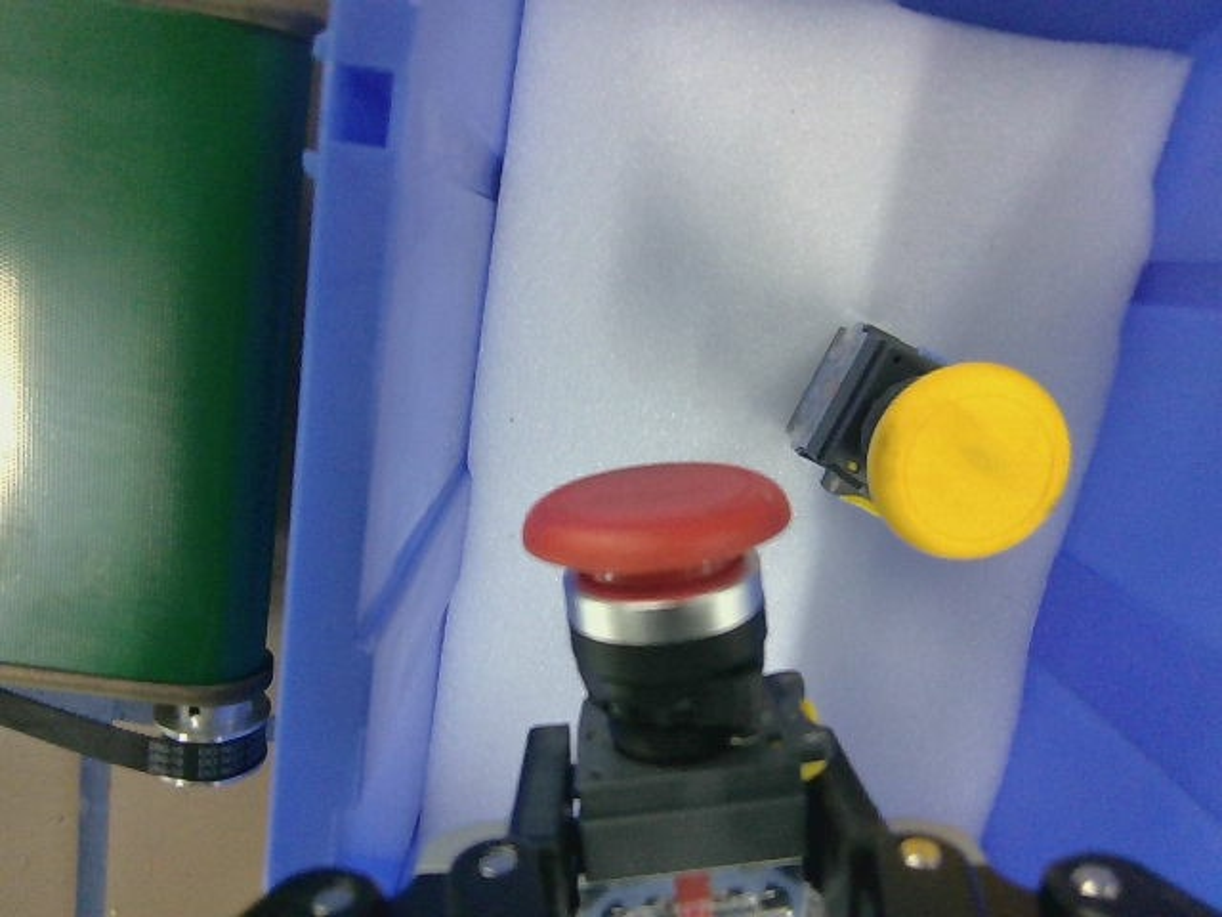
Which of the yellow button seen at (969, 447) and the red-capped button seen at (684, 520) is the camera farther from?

The yellow button

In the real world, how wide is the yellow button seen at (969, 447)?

Approximately 3.8 centimetres

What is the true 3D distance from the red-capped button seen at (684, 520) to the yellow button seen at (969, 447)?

Approximately 7.0 centimetres

